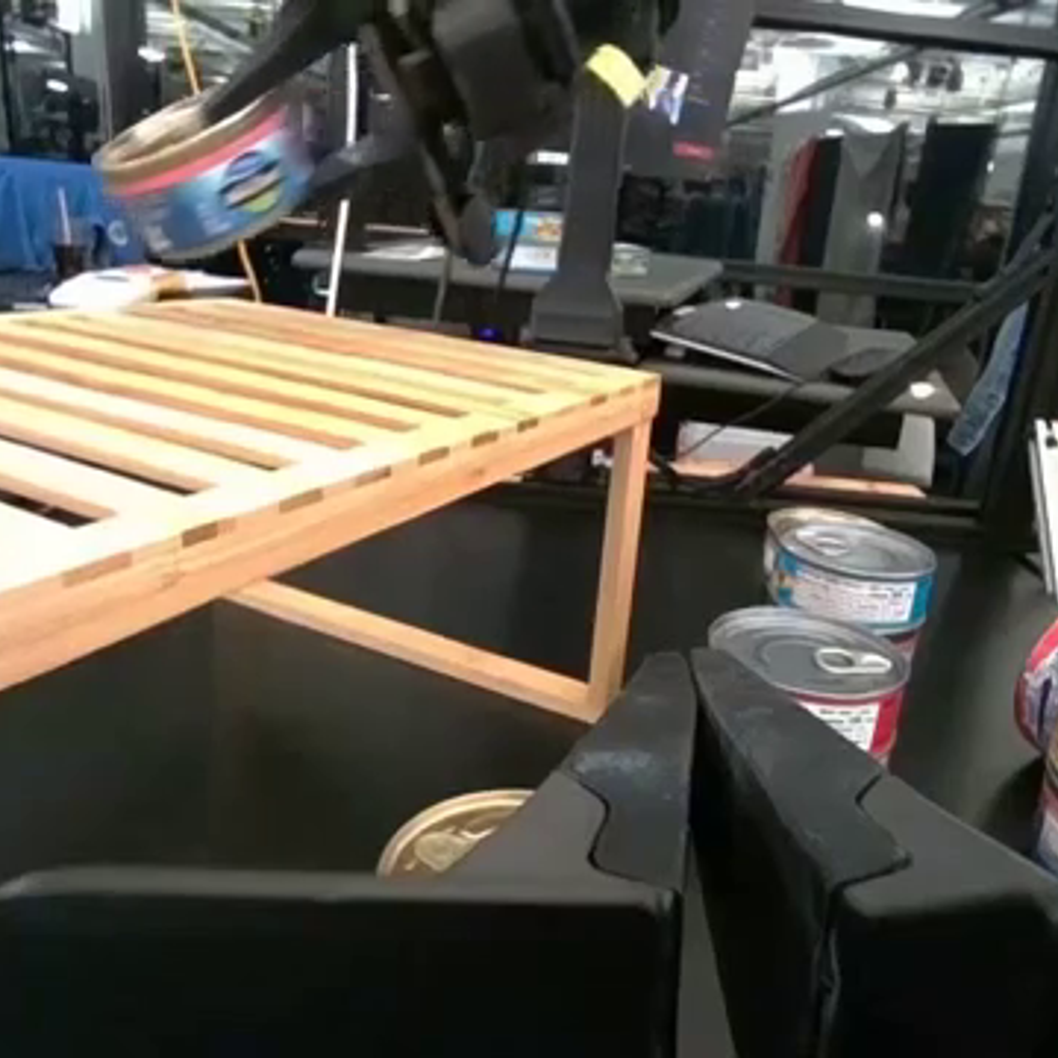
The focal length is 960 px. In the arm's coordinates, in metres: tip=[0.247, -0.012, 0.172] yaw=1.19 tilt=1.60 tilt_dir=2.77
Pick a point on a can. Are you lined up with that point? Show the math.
Can: pixel (218, 163)
Spot straight below the gripper: below the picture
Error right in the picture ≈ -0.174 m
Error up in the picture ≈ 0.318 m
Picture right, in the arm's axes = (cos(yaw), sin(yaw)) = (cos(1.19), sin(1.19)) = (0.372, 0.928)
Picture up, in the arm's axes = (-sin(yaw), cos(yaw)) = (-0.928, 0.372)
Move = error right × picture right + error up × picture up = -0.174 × (0.372, 0.928) + 0.318 × (-0.928, 0.372) = (-0.360, -0.043) m
Target = tip + move = (0.247, -0.012) + (-0.360, -0.043) = (-0.113, -0.055) m
Distance to move = √((-0.360)² + (-0.043)²) = 0.363 m
Lined up (within 0.02 m)? 0.363 ≥ 0.02, so no
